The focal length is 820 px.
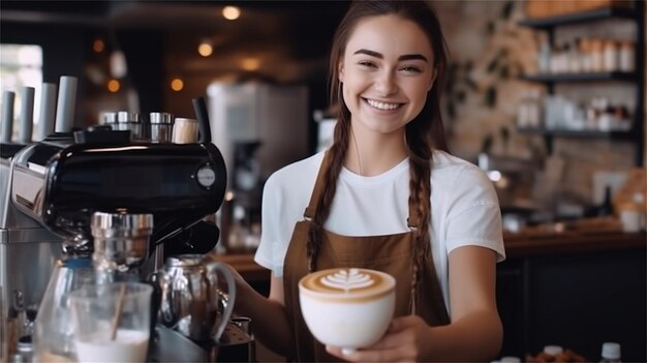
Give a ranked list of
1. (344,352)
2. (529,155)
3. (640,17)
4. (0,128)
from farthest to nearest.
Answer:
(529,155) → (640,17) → (0,128) → (344,352)

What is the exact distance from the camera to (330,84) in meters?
1.71

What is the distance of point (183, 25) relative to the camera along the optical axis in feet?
21.2

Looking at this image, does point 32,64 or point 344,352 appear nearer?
point 344,352

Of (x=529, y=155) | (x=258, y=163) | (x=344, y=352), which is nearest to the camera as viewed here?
(x=344, y=352)

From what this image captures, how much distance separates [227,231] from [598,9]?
252cm

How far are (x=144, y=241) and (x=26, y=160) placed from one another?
0.98 ft

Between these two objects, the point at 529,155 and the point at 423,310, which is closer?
the point at 423,310

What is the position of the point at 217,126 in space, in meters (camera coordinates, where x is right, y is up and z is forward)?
(-0.95, 0.49, 7.40)

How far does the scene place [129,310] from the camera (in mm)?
1024

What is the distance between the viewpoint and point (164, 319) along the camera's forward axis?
1106mm

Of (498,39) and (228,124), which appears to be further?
(228,124)

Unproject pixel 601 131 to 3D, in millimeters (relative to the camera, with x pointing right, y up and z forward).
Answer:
(1559, 279, 4625)

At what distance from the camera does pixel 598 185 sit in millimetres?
4707

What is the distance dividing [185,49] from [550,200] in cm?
339

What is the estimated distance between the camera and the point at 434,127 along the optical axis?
1579 millimetres

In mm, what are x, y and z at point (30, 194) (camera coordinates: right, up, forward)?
(-427, -20, 1200)

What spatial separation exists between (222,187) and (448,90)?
532cm

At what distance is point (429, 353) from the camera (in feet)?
3.61

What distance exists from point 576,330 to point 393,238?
7.37ft

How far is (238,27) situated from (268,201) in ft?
16.7

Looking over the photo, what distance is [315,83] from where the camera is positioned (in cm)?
687

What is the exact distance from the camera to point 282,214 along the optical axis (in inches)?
61.5
